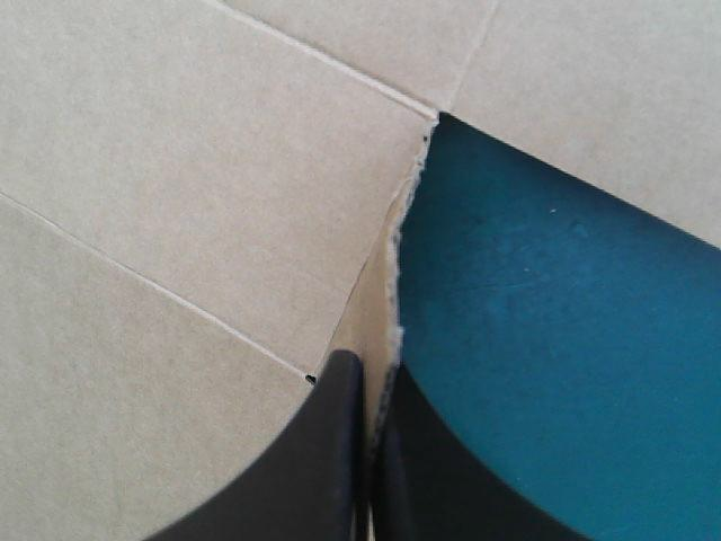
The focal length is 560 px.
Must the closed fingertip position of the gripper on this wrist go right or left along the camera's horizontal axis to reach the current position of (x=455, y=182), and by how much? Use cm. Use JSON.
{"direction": "right", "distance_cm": 2.9}

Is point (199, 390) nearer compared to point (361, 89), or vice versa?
point (361, 89)

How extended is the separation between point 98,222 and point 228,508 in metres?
0.178

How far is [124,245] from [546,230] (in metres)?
0.155

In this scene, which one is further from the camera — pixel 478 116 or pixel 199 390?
pixel 199 390

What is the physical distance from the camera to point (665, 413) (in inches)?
7.03

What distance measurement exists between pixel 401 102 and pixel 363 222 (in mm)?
42

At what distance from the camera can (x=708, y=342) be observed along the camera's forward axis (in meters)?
0.166

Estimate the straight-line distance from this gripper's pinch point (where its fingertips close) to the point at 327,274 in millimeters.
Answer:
81

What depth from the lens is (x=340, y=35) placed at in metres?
0.167

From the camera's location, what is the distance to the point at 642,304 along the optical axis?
16.8cm

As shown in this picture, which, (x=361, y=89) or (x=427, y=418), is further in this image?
(x=361, y=89)

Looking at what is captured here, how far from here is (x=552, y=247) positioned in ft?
0.561

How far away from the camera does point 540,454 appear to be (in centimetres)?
20.0

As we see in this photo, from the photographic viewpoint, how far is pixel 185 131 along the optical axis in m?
0.194

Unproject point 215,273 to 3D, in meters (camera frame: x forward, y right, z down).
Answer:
(0.212, -0.054, 0.011)

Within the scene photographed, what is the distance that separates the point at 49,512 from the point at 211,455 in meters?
0.131

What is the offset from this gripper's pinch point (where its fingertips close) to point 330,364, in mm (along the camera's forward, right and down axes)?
(-13, -7, -8)

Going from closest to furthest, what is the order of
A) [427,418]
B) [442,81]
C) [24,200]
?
[427,418] → [442,81] → [24,200]

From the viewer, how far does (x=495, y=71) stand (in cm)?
15.8

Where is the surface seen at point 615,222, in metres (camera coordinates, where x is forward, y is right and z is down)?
(0.163, 0.074, -0.006)

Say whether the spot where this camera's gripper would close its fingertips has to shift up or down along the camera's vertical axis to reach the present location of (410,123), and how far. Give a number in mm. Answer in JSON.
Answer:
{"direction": "up", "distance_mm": 69}

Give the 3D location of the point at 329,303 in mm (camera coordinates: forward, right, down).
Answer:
(203, -11, 22)

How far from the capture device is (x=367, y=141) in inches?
6.95

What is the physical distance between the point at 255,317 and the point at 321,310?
29mm

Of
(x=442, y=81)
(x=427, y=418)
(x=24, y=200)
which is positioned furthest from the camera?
(x=24, y=200)
